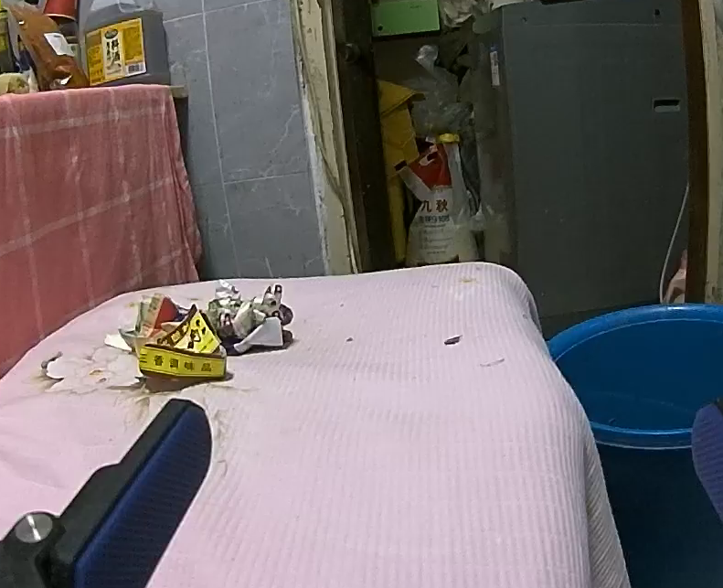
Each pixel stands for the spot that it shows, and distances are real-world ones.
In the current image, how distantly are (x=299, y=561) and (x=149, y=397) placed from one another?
0.183 m

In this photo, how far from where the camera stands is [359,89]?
163.4cm

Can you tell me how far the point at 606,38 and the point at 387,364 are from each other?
110.7cm

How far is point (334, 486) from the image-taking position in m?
0.269

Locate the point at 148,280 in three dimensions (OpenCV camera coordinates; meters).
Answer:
(-0.302, -0.015, 0.755)

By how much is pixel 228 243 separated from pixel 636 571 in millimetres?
812

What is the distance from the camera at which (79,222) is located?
0.600 meters

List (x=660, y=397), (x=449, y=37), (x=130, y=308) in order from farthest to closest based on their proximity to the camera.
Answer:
(x=449, y=37), (x=660, y=397), (x=130, y=308)

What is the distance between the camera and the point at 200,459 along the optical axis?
0.112 meters

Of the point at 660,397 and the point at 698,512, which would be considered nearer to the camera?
the point at 698,512

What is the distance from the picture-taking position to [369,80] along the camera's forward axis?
1.669 meters

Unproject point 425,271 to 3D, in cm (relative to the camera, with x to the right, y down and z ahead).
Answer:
(6.4, -2.3, 55.8)

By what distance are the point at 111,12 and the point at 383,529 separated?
89.6 cm

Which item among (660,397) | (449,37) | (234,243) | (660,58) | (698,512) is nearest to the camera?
(698,512)

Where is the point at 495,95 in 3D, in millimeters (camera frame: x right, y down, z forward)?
(325, -489, 1296)

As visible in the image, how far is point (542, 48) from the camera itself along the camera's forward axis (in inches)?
44.43

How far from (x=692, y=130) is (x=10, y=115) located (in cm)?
111.1

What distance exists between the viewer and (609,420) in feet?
2.005

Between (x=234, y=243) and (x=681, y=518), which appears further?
(x=234, y=243)

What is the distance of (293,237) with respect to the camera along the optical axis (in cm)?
97.3

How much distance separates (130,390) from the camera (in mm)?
373

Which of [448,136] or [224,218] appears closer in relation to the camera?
[224,218]

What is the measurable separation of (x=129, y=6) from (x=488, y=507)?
0.906 meters
